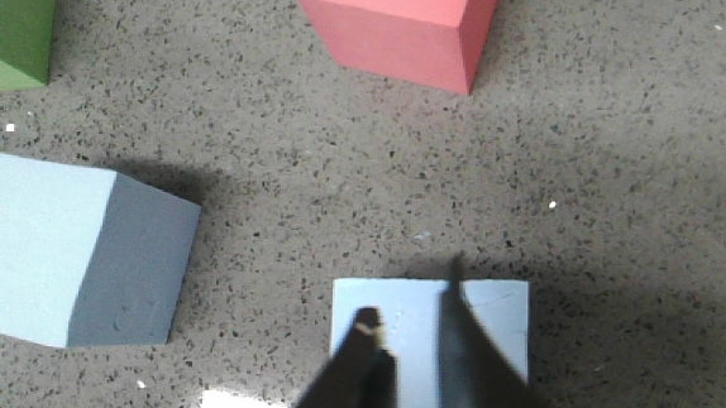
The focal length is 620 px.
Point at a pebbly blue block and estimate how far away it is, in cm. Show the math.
Position in the image: (96, 241)
Endpoints: (75, 345), (102, 169)
Apparent span = sqrt((102 - 75)^2 + (345 - 169)^2) = 178 px
Physical span: about 5.8 cm
Distance from the camera = focal length * physical span / apparent span = 620 * 5.8 / 178 = 20.2 cm
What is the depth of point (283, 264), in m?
0.26
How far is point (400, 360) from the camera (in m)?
0.18
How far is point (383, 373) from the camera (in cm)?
9.8
